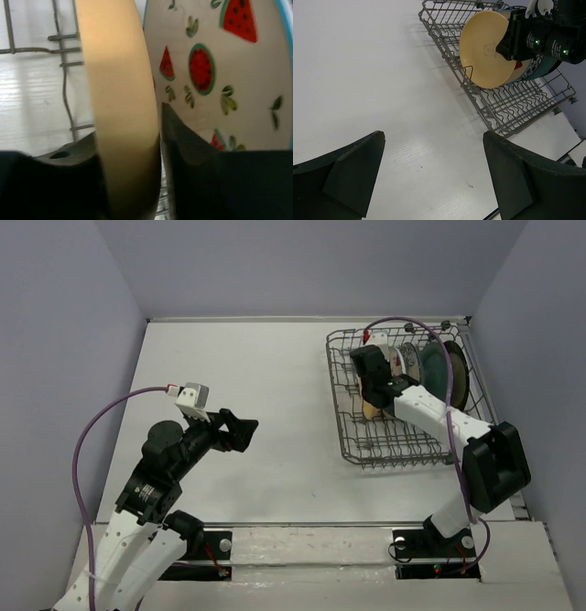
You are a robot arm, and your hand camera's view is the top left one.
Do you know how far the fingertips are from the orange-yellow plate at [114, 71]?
Close to 2.8 in.
